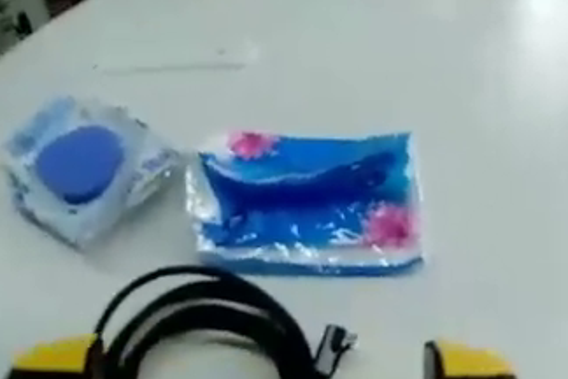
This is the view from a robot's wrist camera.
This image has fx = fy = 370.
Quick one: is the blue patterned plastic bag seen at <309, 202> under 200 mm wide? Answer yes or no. yes
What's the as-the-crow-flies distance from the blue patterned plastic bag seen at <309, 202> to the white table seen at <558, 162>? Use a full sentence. A string stretched from the blue patterned plastic bag seen at <309, 202> to the white table seen at <558, 162> would measure 207 mm.
